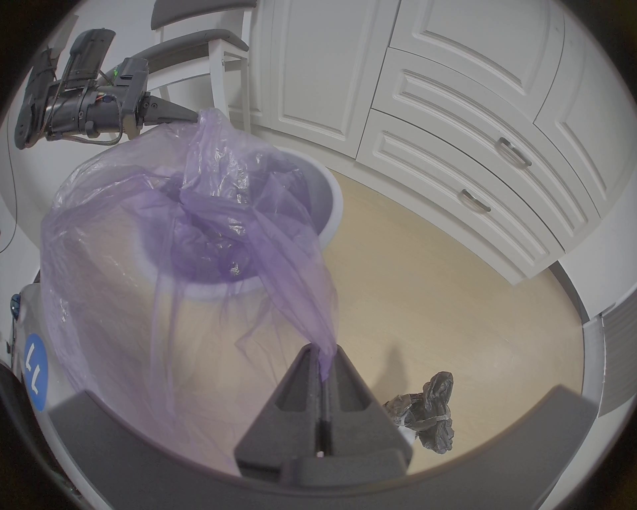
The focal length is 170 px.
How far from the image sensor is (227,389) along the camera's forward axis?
23.6 cm

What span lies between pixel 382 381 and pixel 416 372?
83mm

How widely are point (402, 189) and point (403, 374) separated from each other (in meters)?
0.534

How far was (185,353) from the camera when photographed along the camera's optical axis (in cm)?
25.4

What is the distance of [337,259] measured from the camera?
16.60 inches

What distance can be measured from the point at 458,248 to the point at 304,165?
593 mm

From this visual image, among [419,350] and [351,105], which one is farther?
[351,105]

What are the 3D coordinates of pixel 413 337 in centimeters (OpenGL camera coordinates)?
(21.2, -18.2, -33.4)

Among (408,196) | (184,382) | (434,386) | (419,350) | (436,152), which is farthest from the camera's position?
(408,196)

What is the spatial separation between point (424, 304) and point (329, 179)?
0.377m

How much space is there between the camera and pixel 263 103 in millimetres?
540

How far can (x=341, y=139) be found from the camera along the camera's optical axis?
1.682 feet

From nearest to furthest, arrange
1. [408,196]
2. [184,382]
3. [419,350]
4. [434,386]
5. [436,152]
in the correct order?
[434,386], [184,382], [419,350], [436,152], [408,196]

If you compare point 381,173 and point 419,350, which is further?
point 381,173

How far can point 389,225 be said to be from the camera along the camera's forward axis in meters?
0.508

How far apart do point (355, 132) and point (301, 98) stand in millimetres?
230

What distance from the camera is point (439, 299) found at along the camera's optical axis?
1.279 ft

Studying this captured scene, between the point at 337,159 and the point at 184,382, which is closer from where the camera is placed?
the point at 184,382

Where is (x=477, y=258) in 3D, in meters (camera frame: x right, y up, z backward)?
(0.583, -0.012, -0.493)

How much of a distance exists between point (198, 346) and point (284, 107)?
77.8 centimetres

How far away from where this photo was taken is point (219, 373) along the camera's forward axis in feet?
0.816

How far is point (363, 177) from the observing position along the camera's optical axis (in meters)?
0.584

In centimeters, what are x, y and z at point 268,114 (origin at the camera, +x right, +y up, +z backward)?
(-20.2, 57.8, -56.9)
